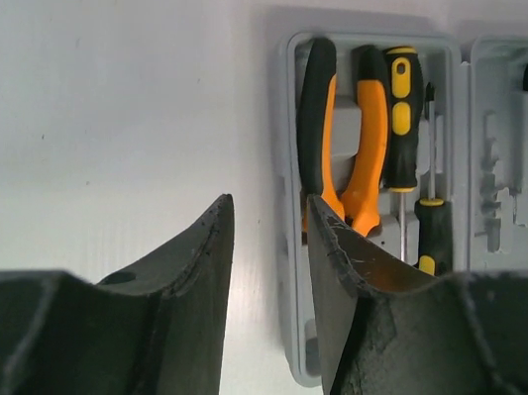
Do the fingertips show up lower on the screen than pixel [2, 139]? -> Yes
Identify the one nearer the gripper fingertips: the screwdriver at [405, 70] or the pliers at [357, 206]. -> The pliers
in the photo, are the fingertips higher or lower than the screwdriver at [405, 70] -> Lower
